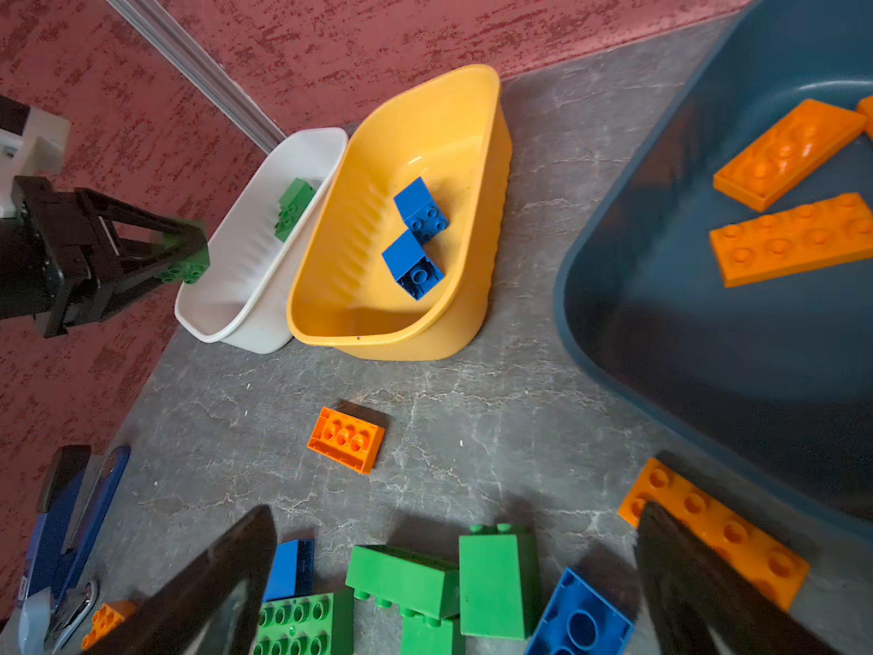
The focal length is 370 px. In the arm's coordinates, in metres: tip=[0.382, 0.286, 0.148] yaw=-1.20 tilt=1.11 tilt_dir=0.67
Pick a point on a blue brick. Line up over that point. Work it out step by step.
Blue brick: pixel (581, 626)
Going straight down, the gripper lands at: (576, 546)
Error right in the image: about 0.002 m
Error up in the image: about -0.029 m
Image right, in the arm's axes = (cos(yaw), sin(yaw)) = (cos(-1.20), sin(-1.20)) = (0.362, -0.932)
Image up, in the arm's axes = (-sin(yaw), cos(yaw)) = (0.932, 0.362)
Move = error right * image right + error up * image up = 0.002 * (0.362, -0.932) + (-0.029) * (0.932, 0.362) = (-0.026, -0.012) m
Target = tip + move = (0.382, 0.286) + (-0.026, -0.012) = (0.356, 0.274) m
Distance to move = sqrt((-0.026)^2 + (-0.012)^2) = 0.029 m
Already lined up (within 0.02 m)? 0.029 >= 0.02, so no
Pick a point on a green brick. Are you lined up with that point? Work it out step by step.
Green brick: pixel (501, 603)
Going straight down, the gripper lands at: (576, 546)
Error right in the image: about -0.030 m
Error up in the image: about -0.022 m
Image right, in the arm's axes = (cos(yaw), sin(yaw)) = (cos(-1.20), sin(-1.20)) = (0.362, -0.932)
Image up, in the arm's axes = (-sin(yaw), cos(yaw)) = (0.932, 0.362)
Move = error right * image right + error up * image up = -0.030 * (0.362, -0.932) + (-0.022) * (0.932, 0.362) = (-0.031, 0.020) m
Target = tip + move = (0.382, 0.286) + (-0.031, 0.020) = (0.351, 0.306) m
Distance to move = sqrt((-0.031)^2 + 0.020^2) = 0.037 m
Lined up (within 0.02 m)? 0.037 >= 0.02, so no
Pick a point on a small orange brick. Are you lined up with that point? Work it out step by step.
Small orange brick: pixel (818, 128)
Going straight down, the gripper lands at: (576, 546)
Error right in the image: about 0.173 m
Error up in the image: about 0.186 m
Image right, in the arm's axes = (cos(yaw), sin(yaw)) = (cos(-1.20), sin(-1.20)) = (0.362, -0.932)
Image up, in the arm's axes = (-sin(yaw), cos(yaw)) = (0.932, 0.362)
Move = error right * image right + error up * image up = 0.173 * (0.362, -0.932) + 0.186 * (0.932, 0.362) = (0.236, -0.094) m
Target = tip + move = (0.382, 0.286) + (0.236, -0.094) = (0.618, 0.192) m
Distance to move = sqrt(0.236^2 + (-0.094)^2) = 0.254 m
Lined up (within 0.02 m)? 0.254 >= 0.02, so no
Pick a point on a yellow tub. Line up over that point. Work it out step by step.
Yellow tub: pixel (436, 135)
Going straight down, the gripper lands at: (576, 546)
Error right in the image: about -0.068 m
Error up in the image: about 0.339 m
Image right, in the arm's axes = (cos(yaw), sin(yaw)) = (cos(-1.20), sin(-1.20)) = (0.362, -0.932)
Image up, in the arm's axes = (-sin(yaw), cos(yaw)) = (0.932, 0.362)
Move = error right * image right + error up * image up = -0.068 * (0.362, -0.932) + 0.339 * (0.932, 0.362) = (0.291, 0.186) m
Target = tip + move = (0.382, 0.286) + (0.291, 0.186) = (0.673, 0.472) m
Distance to move = sqrt(0.291^2 + 0.186^2) = 0.345 m
Already lined up (within 0.02 m)? 0.345 >= 0.02, so no
